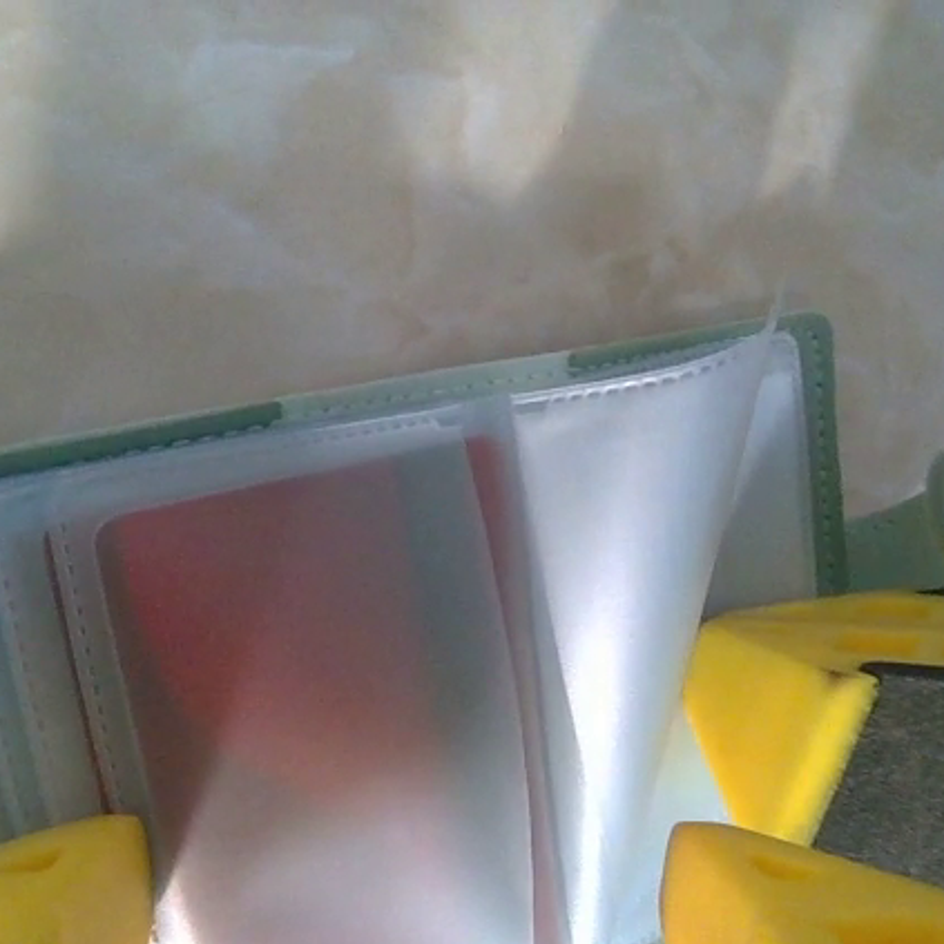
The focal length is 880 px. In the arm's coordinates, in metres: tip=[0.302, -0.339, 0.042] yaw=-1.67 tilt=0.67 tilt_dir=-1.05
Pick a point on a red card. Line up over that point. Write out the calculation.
Red card: at (304, 670)
Spot straight below the gripper: (349, 821)
Error right in the image ~ -0.006 m
Error up in the image ~ 0.020 m
Image right, in the arm's axes = (cos(yaw), sin(yaw)) = (cos(-1.67), sin(-1.67)) = (-0.099, -0.995)
Image up, in the arm's axes = (-sin(yaw), cos(yaw)) = (0.995, -0.099)
Move = error right * image right + error up * image up = -0.006 * (-0.099, -0.995) + 0.020 * (0.995, -0.099) = (0.020, 0.004) m
Target = tip + move = (0.302, -0.339) + (0.020, 0.004) = (0.322, -0.335) m
Length of the move = sqrt(0.020**2 + 0.004**2) = 0.02040 m
Lined up to begin with (within 0.02 m)? 0.02040 >= 0.02, so no
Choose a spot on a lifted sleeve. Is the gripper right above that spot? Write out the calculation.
Lifted sleeve: at (639, 559)
Spot straight below the gripper: (349, 821)
Error right in the image ~ 0.046 m
Error up in the image ~ 0.030 m
Image right, in the arm's axes = (cos(yaw), sin(yaw)) = (cos(-1.67), sin(-1.67)) = (-0.099, -0.995)
Image up, in the arm's axes = (-sin(yaw), cos(yaw)) = (0.995, -0.099)
Move = error right * image right + error up * image up = 0.046 * (-0.099, -0.995) + 0.030 * (0.995, -0.099) = (0.025, -0.049) m
Target = tip + move = (0.302, -0.339) + (0.025, -0.049) = (0.327, -0.388) m
Length of the move = sqrt(0.025**2 + (-0.049)**2) = 0.055 m
Lined up (within 0.02 m)? 0.055 >= 0.02, so no
